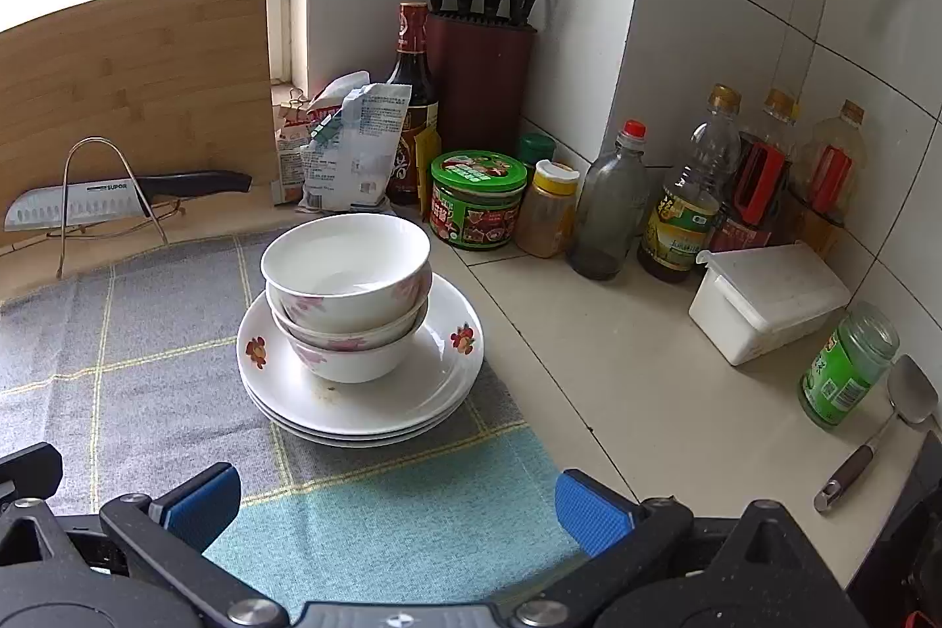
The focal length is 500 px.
Input: What's the distance from my viewpoint to the white bowl at pixel (341, 272)?
Output: Around 34.8 centimeters.
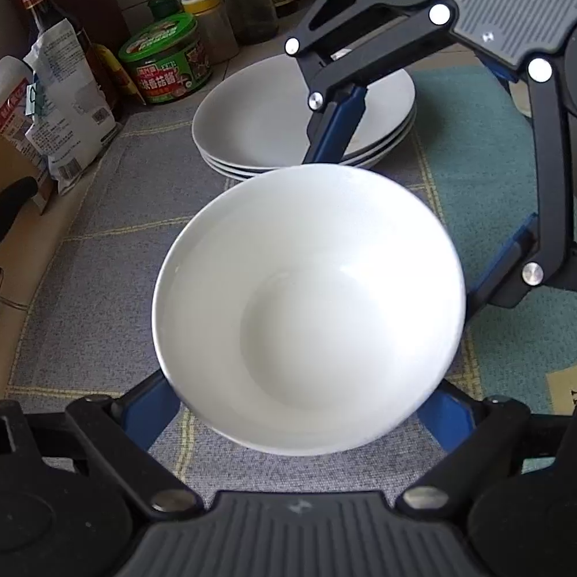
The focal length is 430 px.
Input: What's the distance from my viewpoint to the patterned cloth?
Output: Around 28.1 centimeters.
